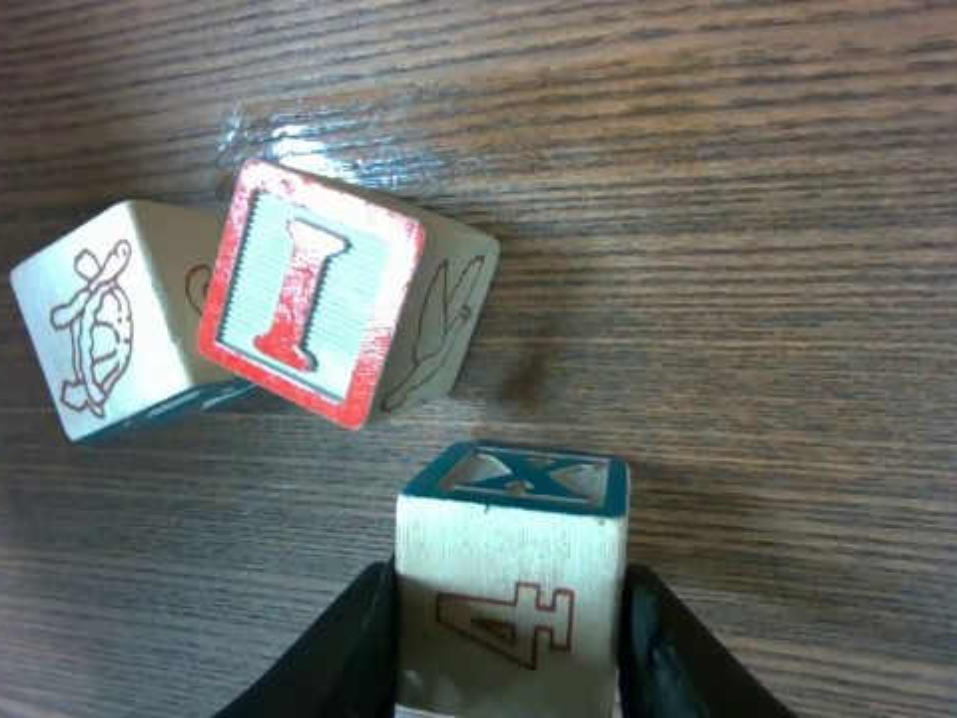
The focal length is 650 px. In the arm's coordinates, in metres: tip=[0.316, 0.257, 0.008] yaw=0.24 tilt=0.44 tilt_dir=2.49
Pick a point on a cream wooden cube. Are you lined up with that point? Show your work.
Cream wooden cube: at (112, 286)
Going straight down, the gripper lands at: (511, 594)
Error right in the image ≈ -0.061 m
Error up in the image ≈ 0.046 m
Image right, in the arm's axes = (cos(yaw), sin(yaw)) = (cos(0.24), sin(0.24)) = (0.971, 0.238)
Image up, in the arm's axes = (-sin(yaw), cos(yaw)) = (-0.238, 0.971)
Move = error right × image right + error up × image up = -0.061 × (0.971, 0.238) + 0.046 × (-0.238, 0.971) = (-0.070, 0.030) m
Target = tip + move = (0.316, 0.257) + (-0.070, 0.030) = (0.246, 0.287) m
Distance to move = √((-0.070)² + 0.030²) = 0.076 m
Lined up (within 0.02 m)? 0.076 ≥ 0.02, so no
